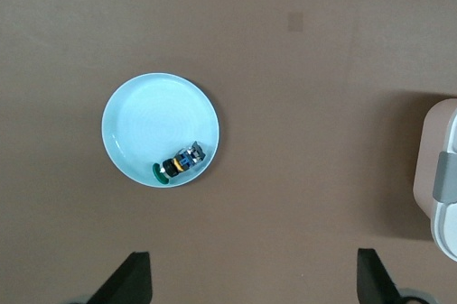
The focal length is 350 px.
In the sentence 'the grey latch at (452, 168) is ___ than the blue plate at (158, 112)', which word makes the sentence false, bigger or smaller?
bigger
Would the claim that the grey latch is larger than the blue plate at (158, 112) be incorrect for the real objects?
yes
